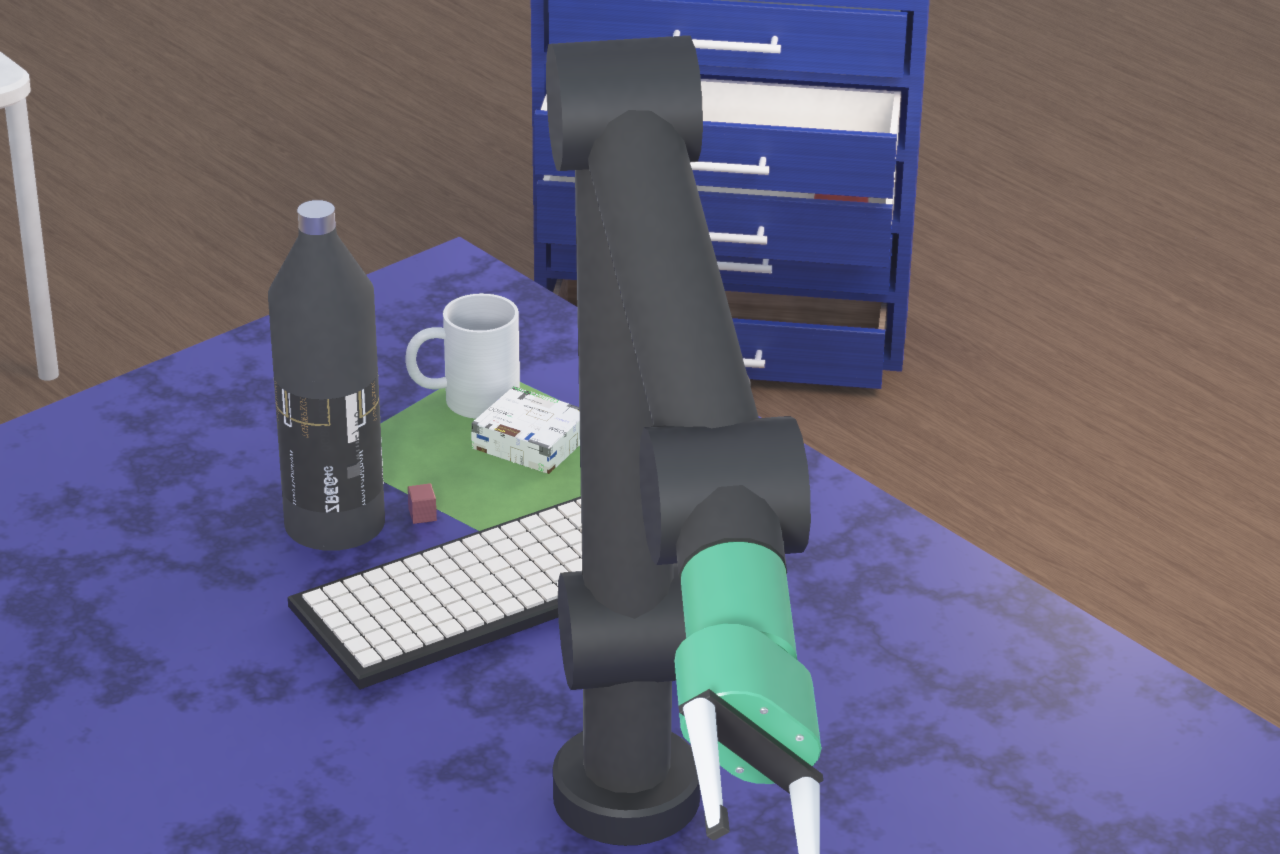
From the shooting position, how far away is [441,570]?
2.419 metres

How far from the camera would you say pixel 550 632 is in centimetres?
237.7

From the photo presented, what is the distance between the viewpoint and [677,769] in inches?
85.73

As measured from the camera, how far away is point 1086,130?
4667 mm

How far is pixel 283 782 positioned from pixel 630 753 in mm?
282

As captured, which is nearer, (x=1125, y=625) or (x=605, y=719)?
(x=605, y=719)

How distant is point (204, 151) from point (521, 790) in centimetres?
254.9

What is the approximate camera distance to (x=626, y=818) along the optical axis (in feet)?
7.011

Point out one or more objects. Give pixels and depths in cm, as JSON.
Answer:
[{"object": "bottle", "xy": [326, 389], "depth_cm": 238.1}, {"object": "box", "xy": [528, 430], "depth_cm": 257.8}]

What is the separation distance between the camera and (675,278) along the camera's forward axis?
1.822 meters

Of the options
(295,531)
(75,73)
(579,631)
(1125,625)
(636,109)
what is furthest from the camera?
(75,73)

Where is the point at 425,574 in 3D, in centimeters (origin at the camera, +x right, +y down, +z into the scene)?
(-18.1, 12.4, 241.4)

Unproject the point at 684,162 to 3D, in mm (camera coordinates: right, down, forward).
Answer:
(29, -173, 1876)

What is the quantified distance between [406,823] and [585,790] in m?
0.140

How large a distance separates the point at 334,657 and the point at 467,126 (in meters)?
2.418

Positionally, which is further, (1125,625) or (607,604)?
(1125,625)

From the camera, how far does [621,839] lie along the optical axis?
2.148 m

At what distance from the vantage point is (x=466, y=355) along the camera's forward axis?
8.566 ft
